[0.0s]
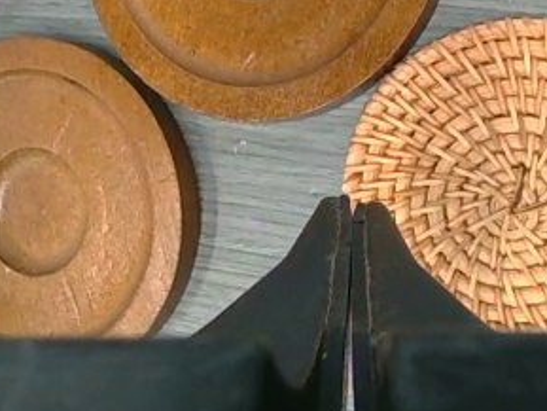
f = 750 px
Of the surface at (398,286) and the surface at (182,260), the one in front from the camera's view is the surface at (398,286).
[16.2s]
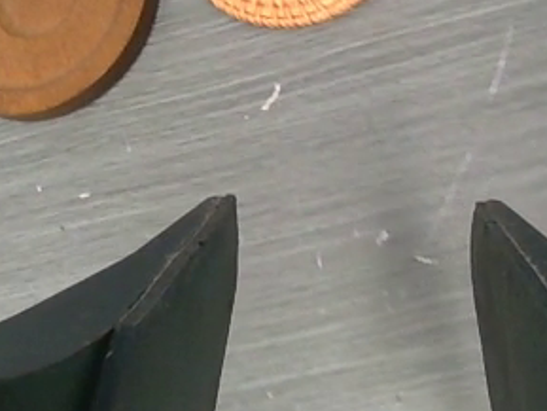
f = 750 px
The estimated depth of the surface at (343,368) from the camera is 11 inches.
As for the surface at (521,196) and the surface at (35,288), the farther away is the surface at (35,288).
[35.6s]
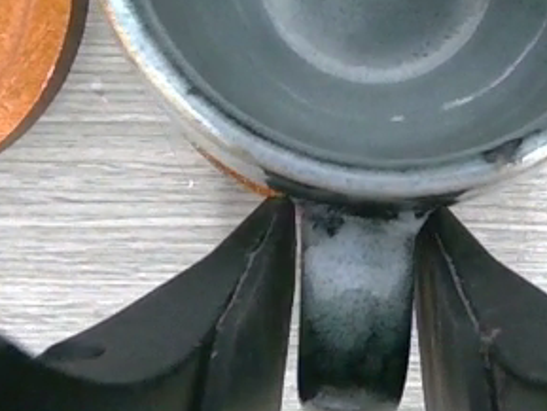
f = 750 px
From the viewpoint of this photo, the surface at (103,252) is 8 inches away.
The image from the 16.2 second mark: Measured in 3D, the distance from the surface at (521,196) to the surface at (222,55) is 5 inches.
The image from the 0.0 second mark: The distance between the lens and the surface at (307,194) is 9 inches.
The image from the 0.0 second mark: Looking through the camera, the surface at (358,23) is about 8 inches away.
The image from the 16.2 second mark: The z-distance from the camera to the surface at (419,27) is 11 inches.
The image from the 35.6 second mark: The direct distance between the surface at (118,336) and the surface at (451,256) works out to 2 inches.
